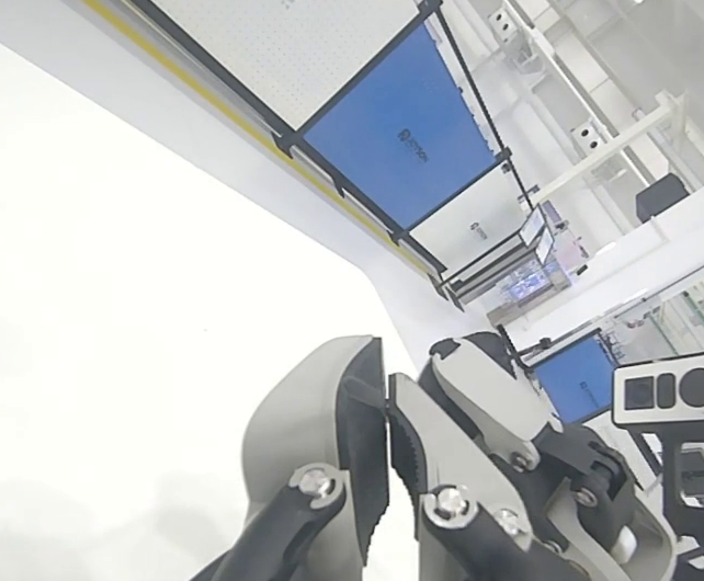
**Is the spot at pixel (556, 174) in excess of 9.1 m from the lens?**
No

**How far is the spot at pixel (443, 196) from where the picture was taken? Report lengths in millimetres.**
The spot at pixel (443, 196) sits about 3406 mm away.

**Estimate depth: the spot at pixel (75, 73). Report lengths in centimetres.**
Roughly 153.1 cm.

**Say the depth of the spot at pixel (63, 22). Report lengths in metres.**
1.621 m.

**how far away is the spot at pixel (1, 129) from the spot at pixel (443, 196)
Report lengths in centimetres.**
The distance is about 321.1 cm.

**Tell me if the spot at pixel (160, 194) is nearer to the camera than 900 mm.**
Yes

